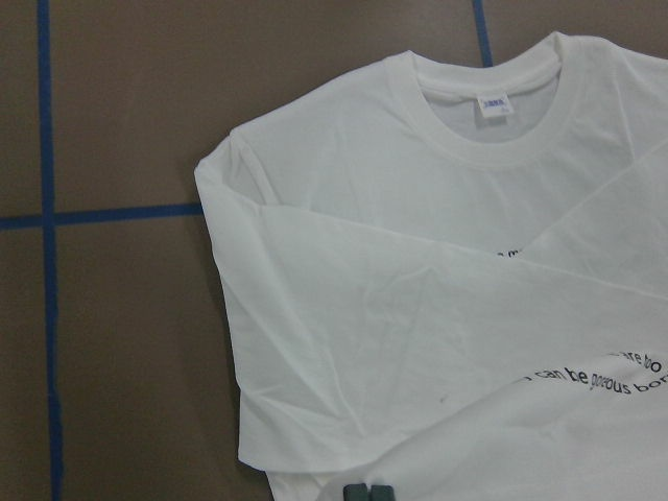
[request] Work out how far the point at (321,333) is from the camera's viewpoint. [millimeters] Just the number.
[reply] 392
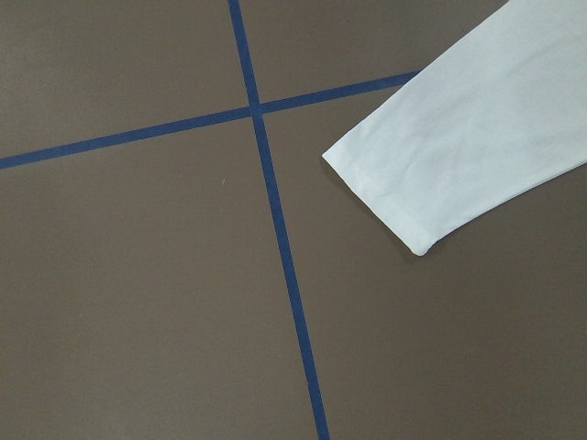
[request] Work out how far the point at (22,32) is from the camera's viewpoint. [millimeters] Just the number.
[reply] 399
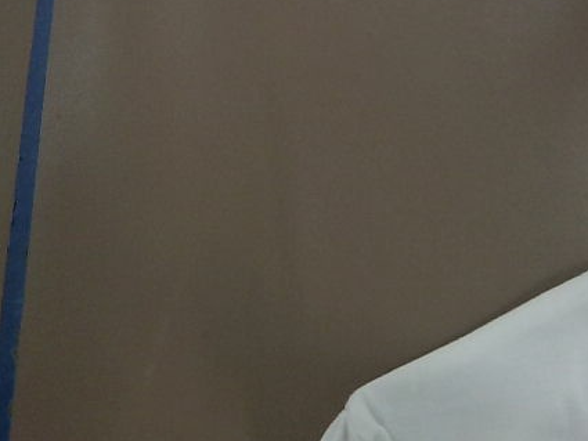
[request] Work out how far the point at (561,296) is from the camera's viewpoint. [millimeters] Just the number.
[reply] 281
